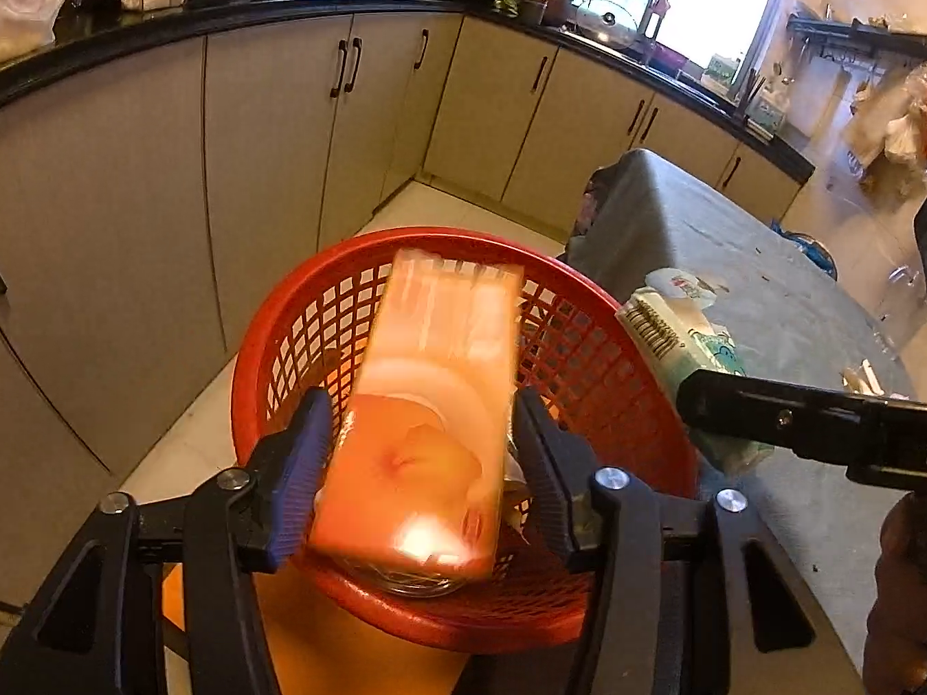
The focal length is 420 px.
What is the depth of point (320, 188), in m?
0.981
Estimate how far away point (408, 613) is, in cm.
9.4
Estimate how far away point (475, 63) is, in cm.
137.3
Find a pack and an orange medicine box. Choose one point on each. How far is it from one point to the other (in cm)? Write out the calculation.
Pack: at (681, 332), depth ~ 13.2 cm
Orange medicine box: at (427, 380), depth ~ 10.6 cm
Offset across the image ~ 9.3 cm
Depth offset = 13.2 - 10.6 = 2.6 cm
Total distance = sqrt(offset across the image**2 + depth offset**2) = sqrt(9.3**2 + 2.6**2) = 9.7 cm
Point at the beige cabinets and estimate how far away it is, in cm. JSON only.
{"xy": [117, 242], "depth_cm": 45.7}
